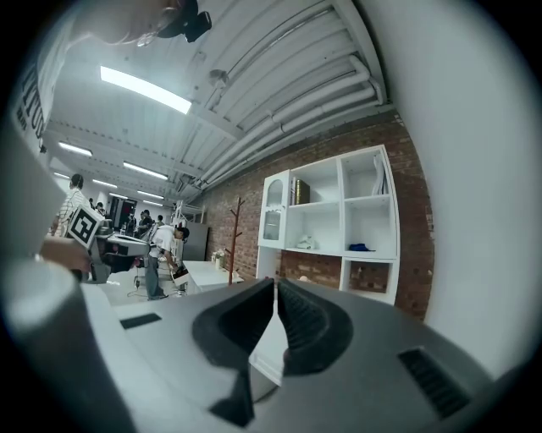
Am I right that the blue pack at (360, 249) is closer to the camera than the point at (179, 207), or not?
yes
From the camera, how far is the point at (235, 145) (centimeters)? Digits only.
163.5
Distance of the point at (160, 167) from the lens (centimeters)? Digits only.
291.0
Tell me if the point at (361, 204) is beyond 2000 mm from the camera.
no
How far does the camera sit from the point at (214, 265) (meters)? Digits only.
2.150
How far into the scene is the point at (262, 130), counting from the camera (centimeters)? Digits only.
131.9
